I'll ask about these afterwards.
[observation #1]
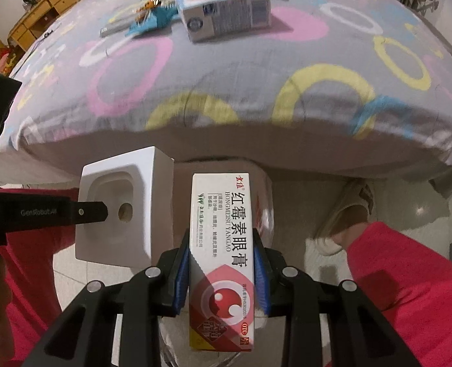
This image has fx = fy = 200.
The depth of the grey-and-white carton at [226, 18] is 5.3 in.
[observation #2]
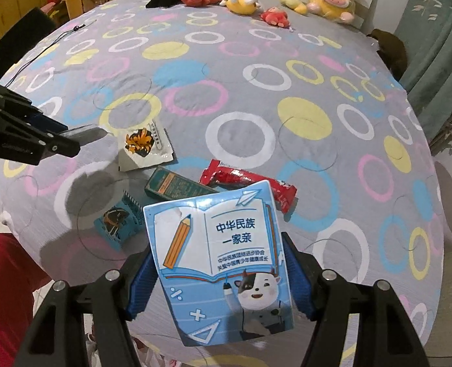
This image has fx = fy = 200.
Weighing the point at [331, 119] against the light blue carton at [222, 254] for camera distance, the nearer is the light blue carton at [222, 254].
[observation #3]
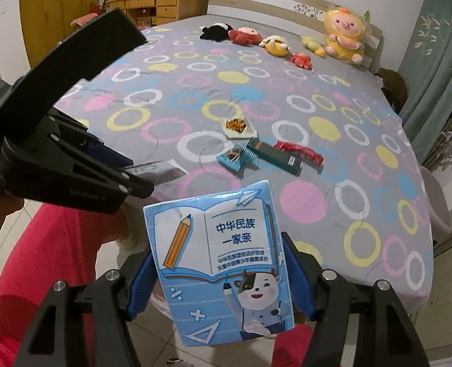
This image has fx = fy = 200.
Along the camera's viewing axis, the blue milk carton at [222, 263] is 3.3 in out.
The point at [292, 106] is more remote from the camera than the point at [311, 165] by 5.7 in.
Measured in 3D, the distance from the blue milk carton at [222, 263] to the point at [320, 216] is 12.5 in.
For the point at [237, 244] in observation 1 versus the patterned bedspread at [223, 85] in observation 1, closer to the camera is the point at [237, 244] in observation 1.
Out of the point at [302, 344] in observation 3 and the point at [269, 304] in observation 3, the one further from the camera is the point at [302, 344] in observation 3.
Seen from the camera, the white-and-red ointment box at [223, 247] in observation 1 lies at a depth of 3.8 in.
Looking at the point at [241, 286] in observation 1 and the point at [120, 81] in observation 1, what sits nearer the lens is the point at [241, 286] in observation 1.
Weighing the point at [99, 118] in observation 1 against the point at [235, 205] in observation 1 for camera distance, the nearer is the point at [235, 205] in observation 1.
